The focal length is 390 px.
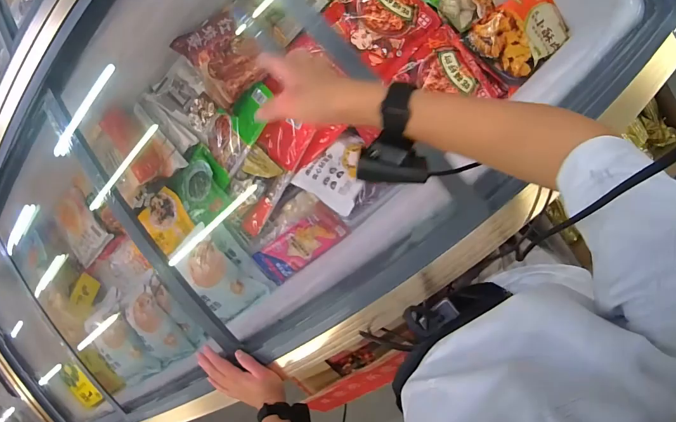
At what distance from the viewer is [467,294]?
1.712 feet

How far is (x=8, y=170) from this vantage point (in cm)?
67.3

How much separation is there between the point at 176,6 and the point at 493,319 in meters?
0.813

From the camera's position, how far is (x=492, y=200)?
0.492 metres

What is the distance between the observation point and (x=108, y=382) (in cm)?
103.8

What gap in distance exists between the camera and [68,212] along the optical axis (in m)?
0.978

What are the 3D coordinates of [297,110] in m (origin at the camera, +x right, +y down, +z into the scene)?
(-0.039, -0.097, 0.364)

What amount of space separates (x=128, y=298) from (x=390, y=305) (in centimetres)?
76.2

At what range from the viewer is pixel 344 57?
1.562 feet

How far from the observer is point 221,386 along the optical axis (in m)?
0.628

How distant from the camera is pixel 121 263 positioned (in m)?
1.088

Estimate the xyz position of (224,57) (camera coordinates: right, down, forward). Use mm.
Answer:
(-242, -325, 763)

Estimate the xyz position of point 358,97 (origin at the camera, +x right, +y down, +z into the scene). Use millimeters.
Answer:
(20, -106, 357)

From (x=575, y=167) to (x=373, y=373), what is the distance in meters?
0.583

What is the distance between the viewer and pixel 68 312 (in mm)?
1013

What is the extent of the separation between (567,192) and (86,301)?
1.351 metres
